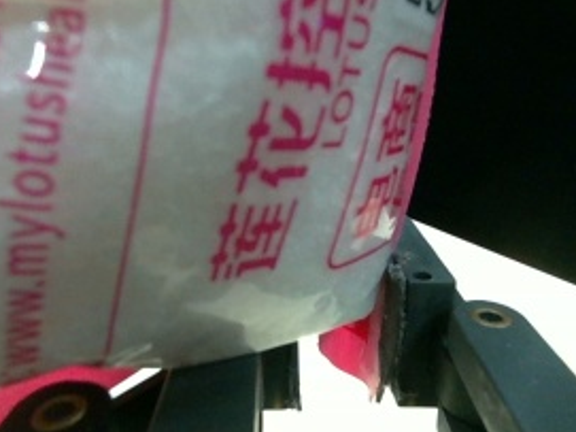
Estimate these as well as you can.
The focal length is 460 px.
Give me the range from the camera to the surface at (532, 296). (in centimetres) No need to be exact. about 28 cm
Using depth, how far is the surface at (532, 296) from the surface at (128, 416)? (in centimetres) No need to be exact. about 28 cm
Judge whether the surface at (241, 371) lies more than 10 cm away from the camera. no
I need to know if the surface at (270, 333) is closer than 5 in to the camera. yes
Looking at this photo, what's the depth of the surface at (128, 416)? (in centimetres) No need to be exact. about 6 cm
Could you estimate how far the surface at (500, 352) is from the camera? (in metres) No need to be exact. about 0.07 m
